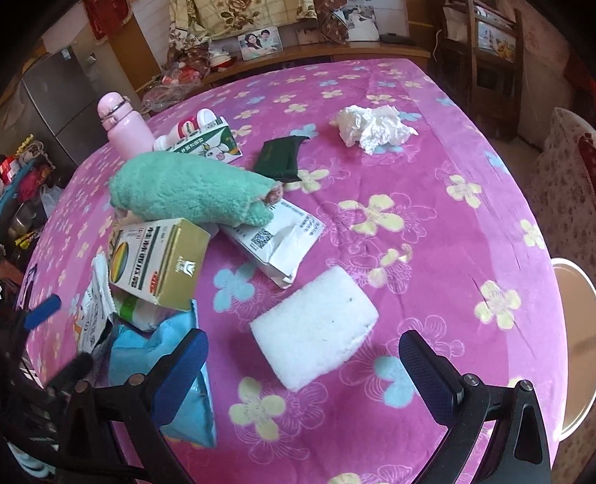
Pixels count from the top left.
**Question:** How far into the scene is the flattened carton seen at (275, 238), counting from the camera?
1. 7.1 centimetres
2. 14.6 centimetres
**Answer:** 2

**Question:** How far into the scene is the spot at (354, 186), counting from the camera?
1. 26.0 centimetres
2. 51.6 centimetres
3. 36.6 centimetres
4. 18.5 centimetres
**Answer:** 4

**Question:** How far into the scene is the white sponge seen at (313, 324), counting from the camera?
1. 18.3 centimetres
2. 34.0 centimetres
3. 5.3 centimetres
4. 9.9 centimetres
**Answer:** 4

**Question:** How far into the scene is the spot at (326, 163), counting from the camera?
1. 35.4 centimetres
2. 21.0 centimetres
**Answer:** 2

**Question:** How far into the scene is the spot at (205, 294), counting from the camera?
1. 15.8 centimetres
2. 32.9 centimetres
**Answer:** 1

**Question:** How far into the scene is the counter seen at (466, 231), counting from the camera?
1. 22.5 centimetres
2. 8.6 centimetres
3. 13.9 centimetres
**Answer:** 3

